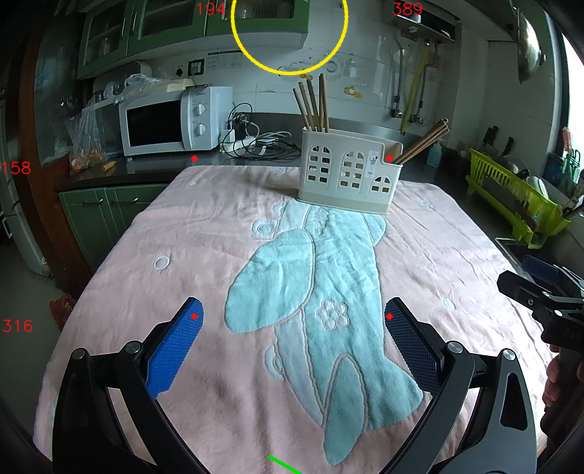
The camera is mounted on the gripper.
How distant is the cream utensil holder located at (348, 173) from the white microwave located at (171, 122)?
About 68.4 centimeters

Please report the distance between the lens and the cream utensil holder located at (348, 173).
About 39.7 centimeters

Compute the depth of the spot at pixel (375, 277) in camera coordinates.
About 28.9 centimeters

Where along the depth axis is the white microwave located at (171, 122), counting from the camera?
About 66.2 centimeters

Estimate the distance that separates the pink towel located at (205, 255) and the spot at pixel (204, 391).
About 18.7 centimeters

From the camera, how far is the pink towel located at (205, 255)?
About 29.5 centimeters

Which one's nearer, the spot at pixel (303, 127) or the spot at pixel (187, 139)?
The spot at pixel (187, 139)

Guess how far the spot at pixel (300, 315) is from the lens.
About 23.6 centimeters

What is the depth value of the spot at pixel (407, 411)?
About 14.2 centimeters

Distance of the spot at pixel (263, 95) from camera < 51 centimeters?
Nope

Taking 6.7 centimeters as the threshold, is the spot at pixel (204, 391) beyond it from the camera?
Yep

